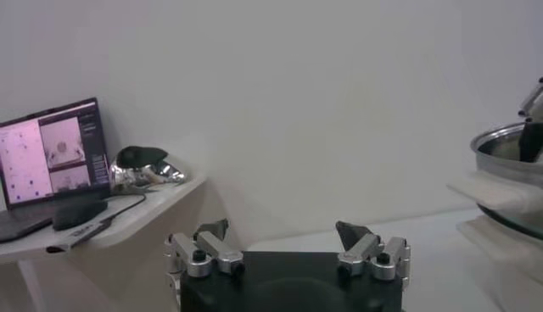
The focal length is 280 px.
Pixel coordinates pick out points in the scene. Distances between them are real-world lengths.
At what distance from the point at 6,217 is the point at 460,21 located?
113.0cm

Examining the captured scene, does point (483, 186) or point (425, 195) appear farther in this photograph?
point (425, 195)

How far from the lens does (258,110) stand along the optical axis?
683 millimetres

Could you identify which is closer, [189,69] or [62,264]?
[189,69]

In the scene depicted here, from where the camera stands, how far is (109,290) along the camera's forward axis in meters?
0.861

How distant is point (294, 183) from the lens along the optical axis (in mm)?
703

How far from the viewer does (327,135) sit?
0.670 meters

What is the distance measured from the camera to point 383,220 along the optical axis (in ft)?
2.238

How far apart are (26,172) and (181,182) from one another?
0.469 m

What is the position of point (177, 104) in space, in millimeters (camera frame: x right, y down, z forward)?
(-242, -134, 709)

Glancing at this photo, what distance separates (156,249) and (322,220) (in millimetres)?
485

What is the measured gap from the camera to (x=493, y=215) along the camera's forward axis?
31.2cm

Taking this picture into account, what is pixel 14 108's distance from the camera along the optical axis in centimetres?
78.4

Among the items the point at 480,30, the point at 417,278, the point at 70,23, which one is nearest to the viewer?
the point at 417,278

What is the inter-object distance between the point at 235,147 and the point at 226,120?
72mm

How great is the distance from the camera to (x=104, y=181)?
71.4 centimetres

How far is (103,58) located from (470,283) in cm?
91.4

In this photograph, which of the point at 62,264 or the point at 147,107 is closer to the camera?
the point at 147,107

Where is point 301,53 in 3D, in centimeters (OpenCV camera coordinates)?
(6.6, -23.9, 64.4)

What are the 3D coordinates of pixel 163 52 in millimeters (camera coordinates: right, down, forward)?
(-272, -261, 689)

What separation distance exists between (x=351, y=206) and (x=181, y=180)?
0.423 meters

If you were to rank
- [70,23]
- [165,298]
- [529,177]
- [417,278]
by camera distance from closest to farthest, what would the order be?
[529,177] < [417,278] < [70,23] < [165,298]

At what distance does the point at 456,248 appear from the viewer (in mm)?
512
